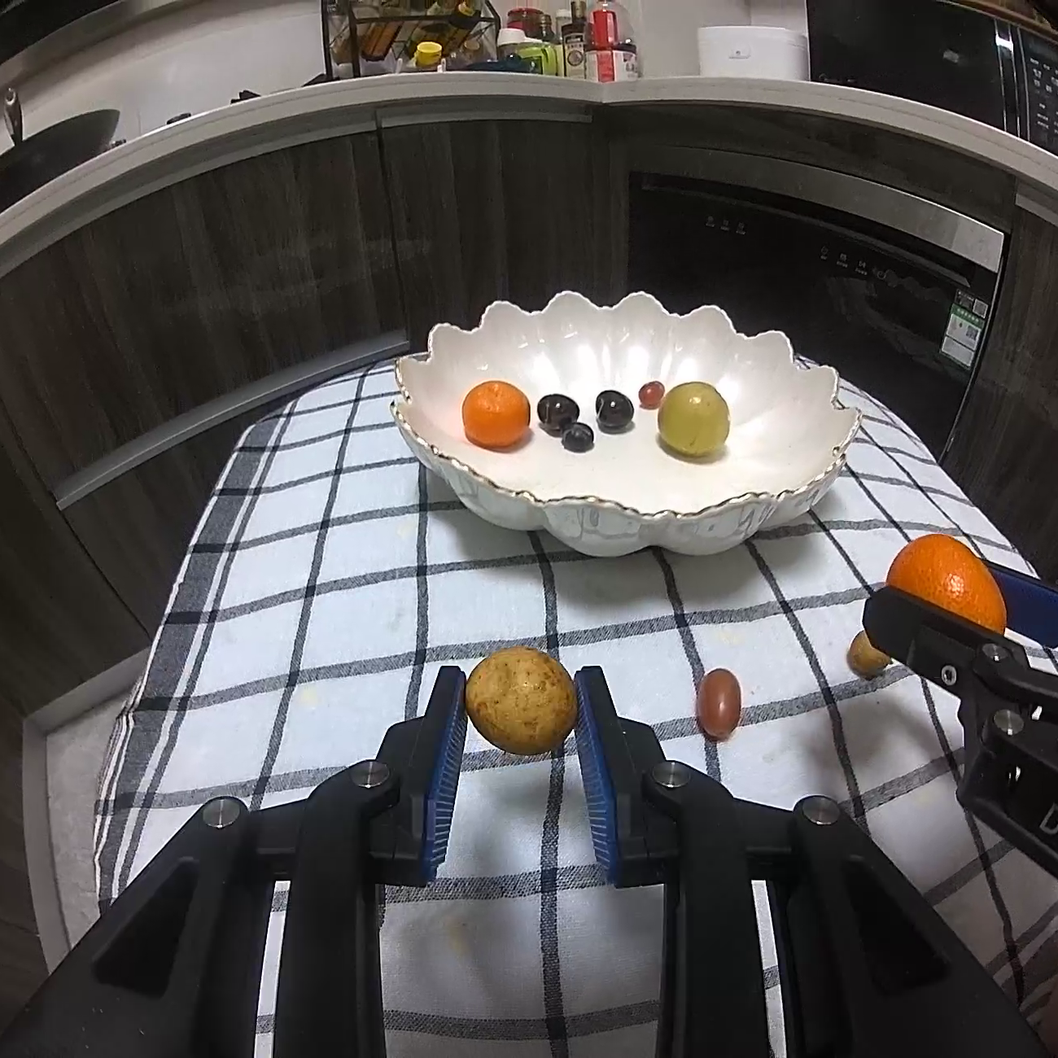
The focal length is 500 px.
Question: Suppose the small speckled tan fruit at x=520, y=710 is dragged straight away from the yellow-green round fruit at x=694, y=419. Which way does it move in the camera's view, left or right?
Answer: left

Question: Suppose a leash fixed at the camera lets a toy go as far as the yellow-green round fruit at x=694, y=419 at most. Could the toy get to the reddish oval fruit at x=719, y=704?
Answer: yes

Question: If you edit the photo so the reddish oval fruit at x=719, y=704 and the small speckled tan fruit at x=520, y=710 trade places, would the reddish oval fruit at x=719, y=704 then be on the left or right of the small speckled tan fruit at x=520, y=710?
Answer: left

Question: If depth is the z coordinate along the optical axis, pointing away from the lens, is the depth of the small speckled tan fruit at x=520, y=710 higher than that of the reddish oval fruit at x=719, y=704?
Answer: no

Question: To bring the camera into contact with one of the yellow-green round fruit at x=694, y=419 or the small speckled tan fruit at x=520, y=710, which needs less travel?
Answer: the small speckled tan fruit

